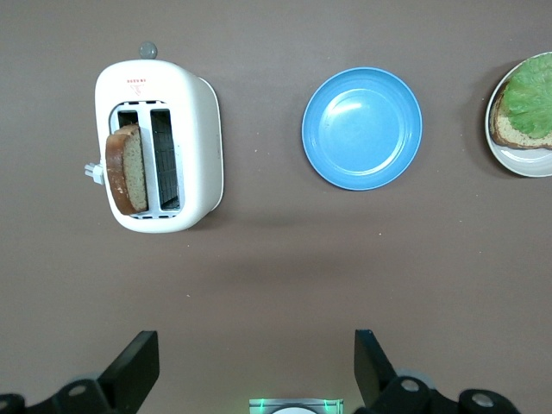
The spot at pixel x=217, y=115 has a depth from the camera of 55.2cm.
Between the spot at pixel x=438, y=17 and the spot at pixel x=528, y=398, the distance is 75.3cm.
The 3D distance between the spot at pixel x=289, y=183 and the spot at pixel x=438, y=81 comes to 30.0cm.
Of the spot at pixel x=528, y=398 and the spot at pixel x=438, y=81, the camera is closer to the spot at pixel x=438, y=81.
The camera depth at the spot at pixel x=289, y=183 is 59.1cm.
Along the camera's viewing axis, the spot at pixel x=438, y=17 is 53.0cm out.
The z-distance from the camera to the spot at pixel x=3, y=261 is 62.9cm.
The depth of the spot at pixel x=507, y=107 is 53.1cm.
